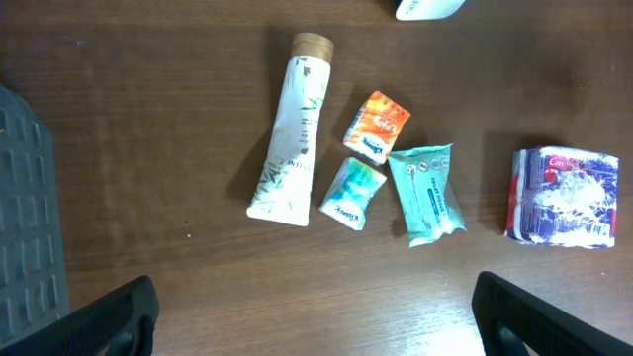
Prompt: How far from the tips of my gripper is the green packet at pixel (418, 164)?
Response: Something like 320 mm.

Prompt: I want to know how far the grey bin at pixel (34, 288) is from the camera.
Response: Around 263 mm.

Prompt: Could you tell me how far to the left or right the grey bin at pixel (34, 288) is from the fingers?
Response: 234 mm to the left, more or less.

